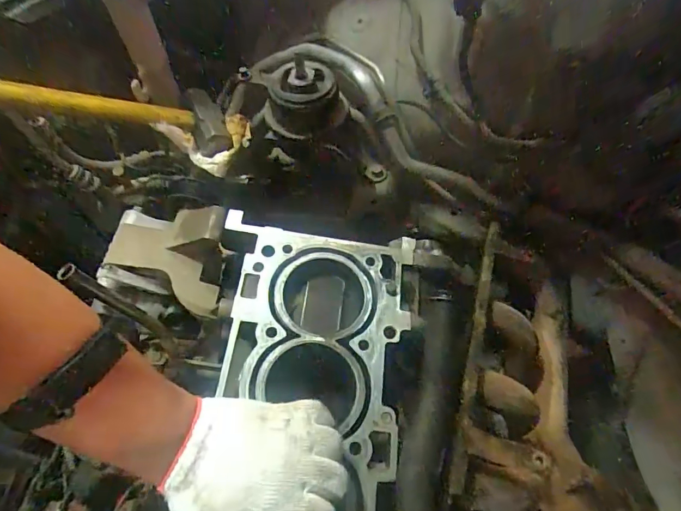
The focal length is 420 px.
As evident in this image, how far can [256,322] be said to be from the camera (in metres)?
0.41

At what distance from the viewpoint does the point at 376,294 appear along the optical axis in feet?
1.44

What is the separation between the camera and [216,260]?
1.517 feet

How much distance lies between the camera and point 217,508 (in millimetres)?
295

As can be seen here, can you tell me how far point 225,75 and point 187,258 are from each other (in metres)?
0.26

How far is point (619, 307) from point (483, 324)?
231 mm

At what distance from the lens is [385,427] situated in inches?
15.12

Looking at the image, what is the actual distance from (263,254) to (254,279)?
0.096 feet

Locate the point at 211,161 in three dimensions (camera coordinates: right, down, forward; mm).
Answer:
(-162, -117, 535)

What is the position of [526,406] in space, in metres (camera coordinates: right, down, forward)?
(0.192, 0.156, 0.431)

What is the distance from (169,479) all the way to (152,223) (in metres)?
0.30

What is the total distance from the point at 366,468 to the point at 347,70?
41.2 cm

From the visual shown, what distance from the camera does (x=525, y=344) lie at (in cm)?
48.3

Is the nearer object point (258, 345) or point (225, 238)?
point (258, 345)

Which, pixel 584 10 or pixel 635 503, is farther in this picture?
pixel 635 503

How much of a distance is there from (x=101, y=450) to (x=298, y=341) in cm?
18.0

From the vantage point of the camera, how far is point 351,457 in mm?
369

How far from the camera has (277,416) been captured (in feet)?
1.12

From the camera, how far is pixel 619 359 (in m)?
0.53

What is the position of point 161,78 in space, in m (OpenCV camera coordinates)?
(-0.233, -0.229, 0.556)

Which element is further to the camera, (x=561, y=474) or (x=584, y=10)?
(x=561, y=474)
